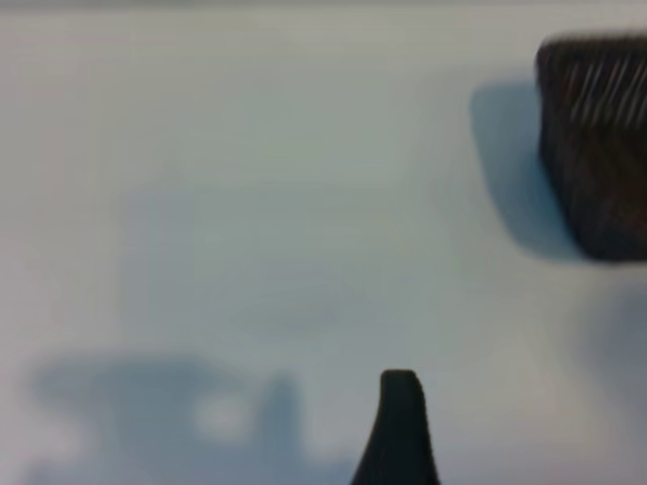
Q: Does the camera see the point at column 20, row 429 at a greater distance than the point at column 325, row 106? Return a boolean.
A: false
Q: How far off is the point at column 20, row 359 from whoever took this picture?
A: approx. 35 cm
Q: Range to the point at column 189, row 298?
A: approx. 38 cm
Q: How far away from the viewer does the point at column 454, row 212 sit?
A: approx. 43 cm
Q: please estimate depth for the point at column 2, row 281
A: approx. 38 cm
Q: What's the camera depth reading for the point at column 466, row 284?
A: approx. 39 cm
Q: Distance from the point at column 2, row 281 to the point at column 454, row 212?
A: approx. 34 cm
